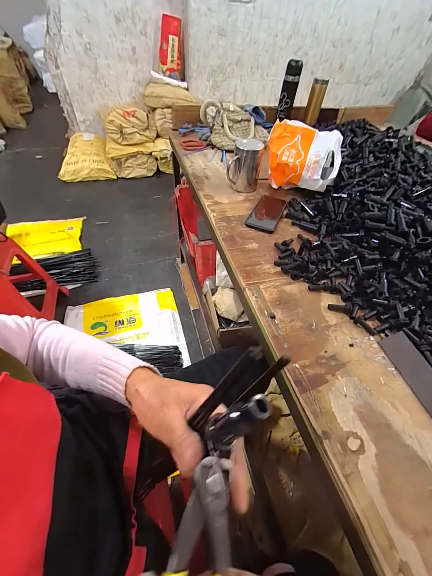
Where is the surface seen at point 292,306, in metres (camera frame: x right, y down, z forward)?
(0.141, 0.034, 0.429)

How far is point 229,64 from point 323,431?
2.709 meters

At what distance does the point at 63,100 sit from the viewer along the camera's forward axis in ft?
6.378

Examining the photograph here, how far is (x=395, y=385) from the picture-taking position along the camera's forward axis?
346 millimetres

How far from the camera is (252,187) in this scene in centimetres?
70.6

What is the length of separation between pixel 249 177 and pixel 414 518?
732mm

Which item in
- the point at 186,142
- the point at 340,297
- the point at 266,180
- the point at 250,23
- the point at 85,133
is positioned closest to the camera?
the point at 340,297

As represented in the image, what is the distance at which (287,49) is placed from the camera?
197.5 cm

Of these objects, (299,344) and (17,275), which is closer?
(299,344)

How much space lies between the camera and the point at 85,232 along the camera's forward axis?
163.4cm

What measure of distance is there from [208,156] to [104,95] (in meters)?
1.949

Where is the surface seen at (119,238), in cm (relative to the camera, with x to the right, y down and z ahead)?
(-65.6, -33.5, 158.1)

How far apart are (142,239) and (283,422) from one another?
51.92 inches

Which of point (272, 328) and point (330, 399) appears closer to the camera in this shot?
point (330, 399)

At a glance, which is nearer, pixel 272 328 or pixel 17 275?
pixel 272 328

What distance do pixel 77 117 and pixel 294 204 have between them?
7.896 feet

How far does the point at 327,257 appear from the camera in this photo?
496mm

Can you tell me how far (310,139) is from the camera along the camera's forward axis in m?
0.612

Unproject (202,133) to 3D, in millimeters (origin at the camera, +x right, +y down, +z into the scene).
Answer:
(-56, -621, 935)

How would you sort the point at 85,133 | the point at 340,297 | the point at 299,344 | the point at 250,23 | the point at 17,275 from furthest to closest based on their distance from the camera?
the point at 85,133 > the point at 250,23 > the point at 17,275 > the point at 340,297 > the point at 299,344

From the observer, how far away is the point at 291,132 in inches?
24.18

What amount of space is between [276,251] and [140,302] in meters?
0.956

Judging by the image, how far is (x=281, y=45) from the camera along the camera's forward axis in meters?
1.904
